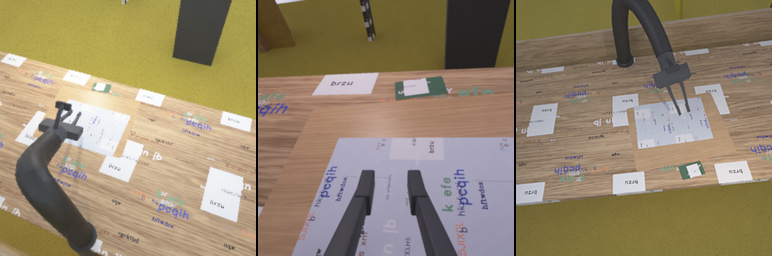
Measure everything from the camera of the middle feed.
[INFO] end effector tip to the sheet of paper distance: 3.6 inches
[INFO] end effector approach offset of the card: 8.0 inches
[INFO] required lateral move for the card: right
